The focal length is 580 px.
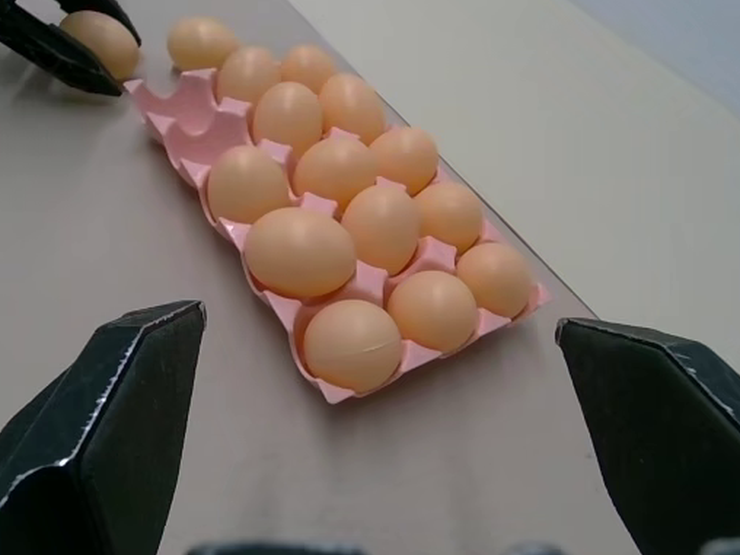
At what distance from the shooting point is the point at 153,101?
0.333 m

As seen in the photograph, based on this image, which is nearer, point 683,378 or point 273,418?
point 683,378

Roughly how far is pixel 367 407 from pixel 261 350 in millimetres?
55

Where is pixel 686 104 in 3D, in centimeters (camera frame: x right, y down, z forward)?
(31.7, -17.4, 59.2)

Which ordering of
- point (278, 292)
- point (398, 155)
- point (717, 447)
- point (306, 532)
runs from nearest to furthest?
1. point (717, 447)
2. point (306, 532)
3. point (278, 292)
4. point (398, 155)

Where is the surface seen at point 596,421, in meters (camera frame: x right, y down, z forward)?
(0.036, 0.023, 0.092)

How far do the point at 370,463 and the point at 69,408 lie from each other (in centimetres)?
18.9

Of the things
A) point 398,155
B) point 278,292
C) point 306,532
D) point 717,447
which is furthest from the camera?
point 398,155

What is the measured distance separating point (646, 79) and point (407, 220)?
458 mm

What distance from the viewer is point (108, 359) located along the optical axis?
6.7cm

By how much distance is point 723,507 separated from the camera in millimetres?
64

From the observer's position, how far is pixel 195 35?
37.2 centimetres

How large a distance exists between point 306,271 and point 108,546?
18.8 cm

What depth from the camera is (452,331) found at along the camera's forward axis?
0.828 ft

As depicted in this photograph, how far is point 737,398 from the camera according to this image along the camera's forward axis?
0.067 metres

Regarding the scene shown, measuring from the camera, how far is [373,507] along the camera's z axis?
22.2 cm

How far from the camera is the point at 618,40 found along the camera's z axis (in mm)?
677

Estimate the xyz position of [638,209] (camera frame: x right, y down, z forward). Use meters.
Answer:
(0.196, -0.050, 0.429)

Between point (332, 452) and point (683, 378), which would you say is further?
point (332, 452)

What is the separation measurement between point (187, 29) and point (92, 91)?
74 mm

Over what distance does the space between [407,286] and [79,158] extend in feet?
0.651

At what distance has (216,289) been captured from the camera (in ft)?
0.920

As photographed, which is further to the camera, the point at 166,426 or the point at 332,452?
the point at 332,452
